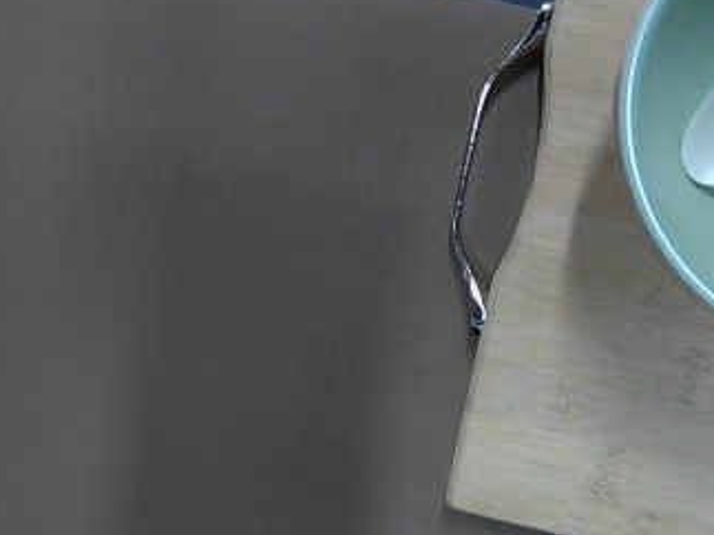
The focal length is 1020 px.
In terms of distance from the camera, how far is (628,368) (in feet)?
1.110

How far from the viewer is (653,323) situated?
33.7 centimetres

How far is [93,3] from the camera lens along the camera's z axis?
0.369 metres

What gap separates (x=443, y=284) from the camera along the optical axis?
1.165 feet

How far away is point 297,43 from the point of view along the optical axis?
36.0 cm

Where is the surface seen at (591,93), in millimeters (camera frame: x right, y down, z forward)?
(78, -58, 336)

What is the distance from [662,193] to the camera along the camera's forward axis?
28.9cm

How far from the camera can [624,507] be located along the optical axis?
1.117 ft

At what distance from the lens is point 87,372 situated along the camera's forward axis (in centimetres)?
37.4

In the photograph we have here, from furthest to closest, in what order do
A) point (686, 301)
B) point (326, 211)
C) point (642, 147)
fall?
point (326, 211) > point (686, 301) > point (642, 147)

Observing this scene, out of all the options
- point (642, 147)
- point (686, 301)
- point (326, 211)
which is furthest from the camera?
point (326, 211)

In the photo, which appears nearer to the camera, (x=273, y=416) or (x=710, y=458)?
(x=710, y=458)

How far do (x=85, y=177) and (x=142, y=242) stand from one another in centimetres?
3.0

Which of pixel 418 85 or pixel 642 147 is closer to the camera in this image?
pixel 642 147

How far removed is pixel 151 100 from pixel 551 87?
140 mm

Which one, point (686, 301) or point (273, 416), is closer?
point (686, 301)

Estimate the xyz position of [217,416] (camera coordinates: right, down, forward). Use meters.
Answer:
(-0.049, 0.053, 0.368)

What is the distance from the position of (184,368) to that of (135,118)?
0.090 metres

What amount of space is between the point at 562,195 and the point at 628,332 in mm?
51

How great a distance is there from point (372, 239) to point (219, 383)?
0.074m

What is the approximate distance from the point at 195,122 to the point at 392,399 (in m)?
0.119

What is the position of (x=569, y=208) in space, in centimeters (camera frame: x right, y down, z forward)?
(7.1, -2.0, 33.9)

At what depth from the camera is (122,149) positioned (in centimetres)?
36.9
